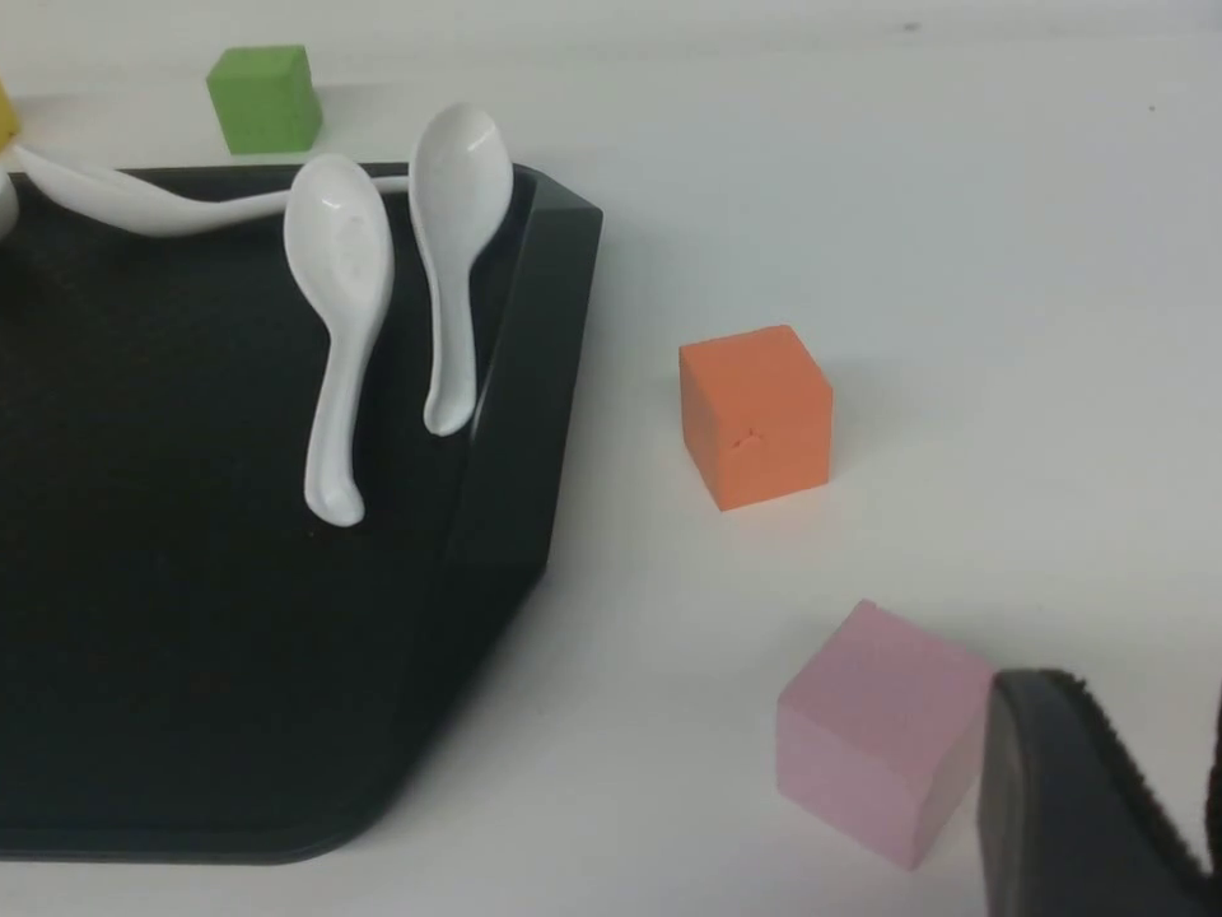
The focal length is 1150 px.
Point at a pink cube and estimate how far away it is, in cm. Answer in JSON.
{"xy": [876, 727], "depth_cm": 22.2}
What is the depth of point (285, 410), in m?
0.353
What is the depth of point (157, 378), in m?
0.370
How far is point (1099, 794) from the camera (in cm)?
8.9
